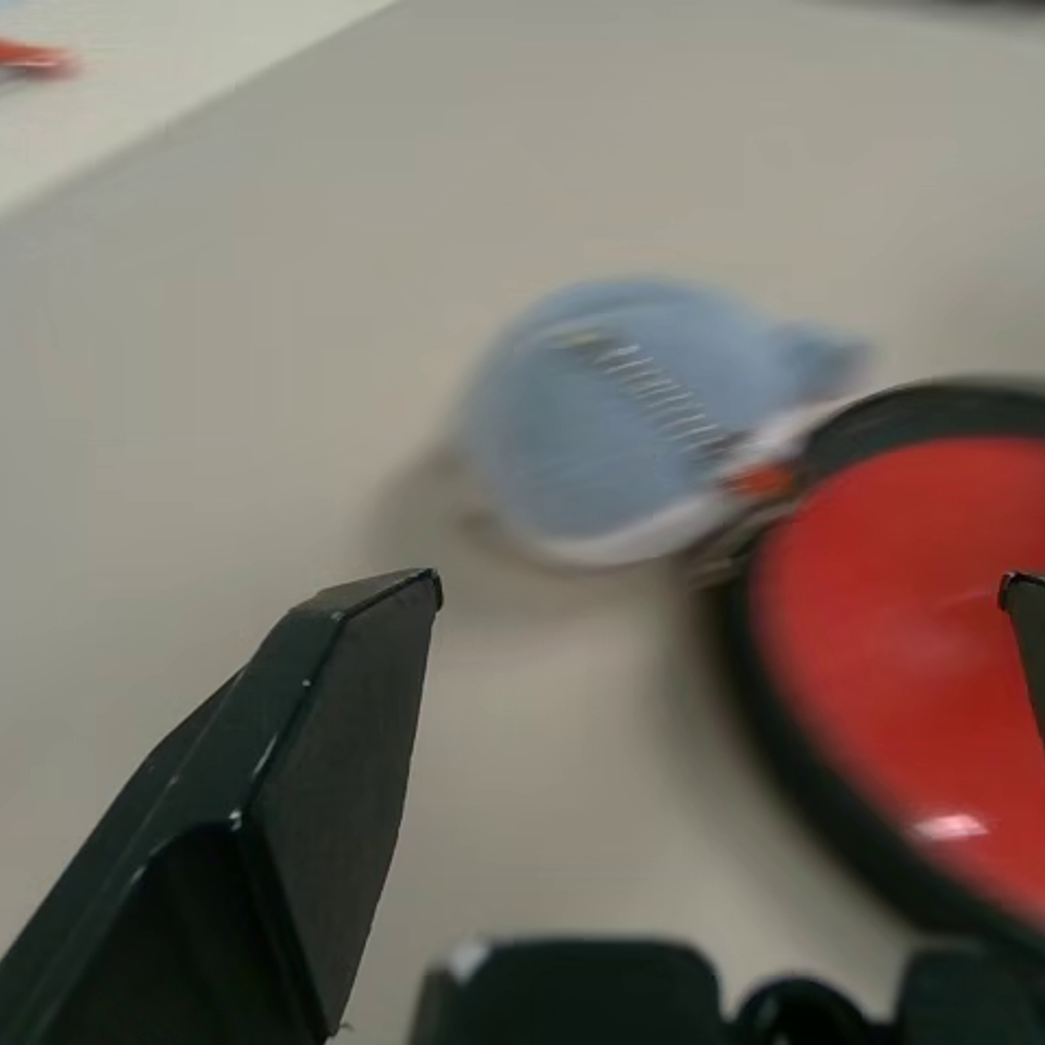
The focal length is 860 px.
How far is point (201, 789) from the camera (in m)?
0.06
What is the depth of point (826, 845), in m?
0.19
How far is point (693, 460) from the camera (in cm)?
22.0
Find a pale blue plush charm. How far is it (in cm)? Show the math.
Position in the image: (621, 403)
Opposite edges: (543, 302), (735, 486)
Size in pixels = √((735 − 543)² + (486 − 302)²) = 266 px
Real size ≈ 7.2 cm
Distance from the camera = focal length × real size / size in pixels = 860 × 7.2 / 266 = 23.3 cm
